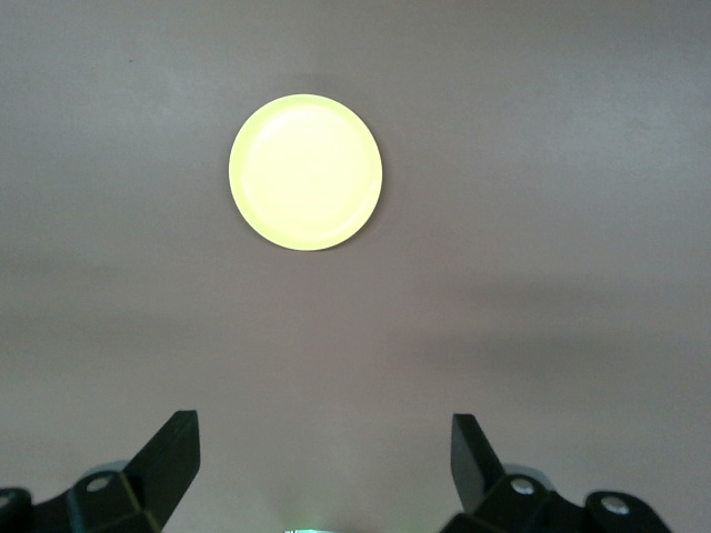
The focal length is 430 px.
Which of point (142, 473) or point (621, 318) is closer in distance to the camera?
point (142, 473)

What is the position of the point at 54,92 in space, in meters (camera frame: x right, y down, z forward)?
(-0.370, -0.215, 0.520)

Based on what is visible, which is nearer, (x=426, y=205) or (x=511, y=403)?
(x=426, y=205)

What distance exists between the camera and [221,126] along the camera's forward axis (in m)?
0.525

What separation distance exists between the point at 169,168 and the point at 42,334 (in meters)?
0.298

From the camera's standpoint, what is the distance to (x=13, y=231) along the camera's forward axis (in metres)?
0.557

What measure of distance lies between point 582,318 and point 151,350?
585mm

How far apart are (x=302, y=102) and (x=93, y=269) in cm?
35.1

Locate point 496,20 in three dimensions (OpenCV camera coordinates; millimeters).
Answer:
(160, -288, 495)

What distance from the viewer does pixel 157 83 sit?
20.29 inches

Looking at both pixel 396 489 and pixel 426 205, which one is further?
pixel 396 489

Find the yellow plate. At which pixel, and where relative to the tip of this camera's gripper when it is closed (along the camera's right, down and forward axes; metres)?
(306,171), offset (-0.054, -0.179, 0.366)

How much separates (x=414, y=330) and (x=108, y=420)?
18.03 inches

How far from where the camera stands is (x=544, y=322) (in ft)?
1.871

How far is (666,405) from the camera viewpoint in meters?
0.592

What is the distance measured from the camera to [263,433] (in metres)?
0.613

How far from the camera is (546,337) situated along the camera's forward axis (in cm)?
57.4

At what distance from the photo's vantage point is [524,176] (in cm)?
53.1
